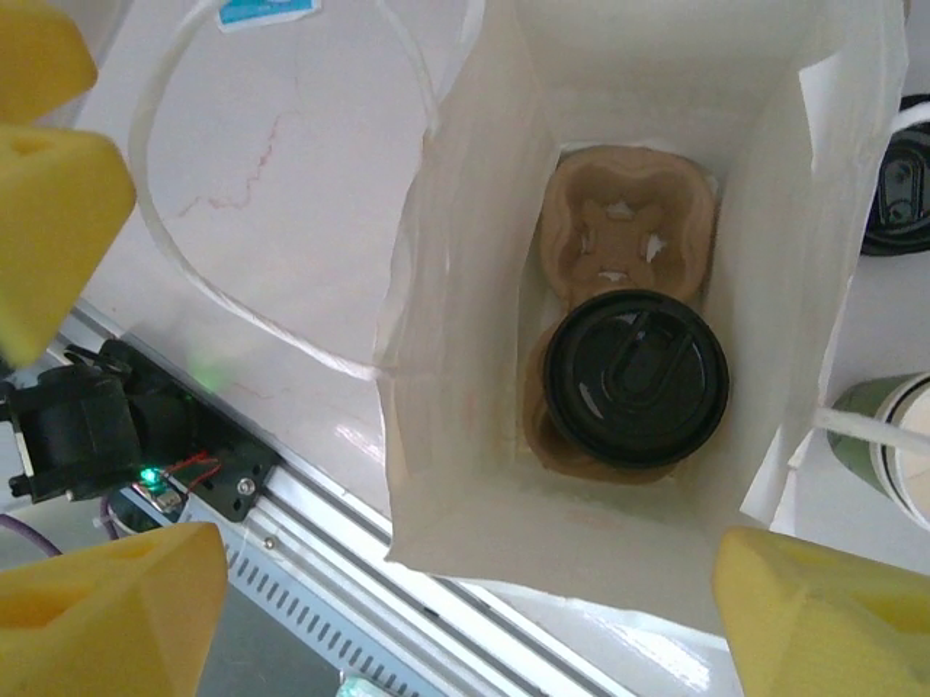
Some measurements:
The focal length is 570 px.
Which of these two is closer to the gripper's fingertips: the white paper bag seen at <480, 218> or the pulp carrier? The white paper bag.
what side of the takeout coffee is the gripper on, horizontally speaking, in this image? Left.
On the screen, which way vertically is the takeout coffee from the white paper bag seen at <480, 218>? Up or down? Down.
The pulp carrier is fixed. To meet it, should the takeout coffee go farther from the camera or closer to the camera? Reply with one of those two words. Farther.
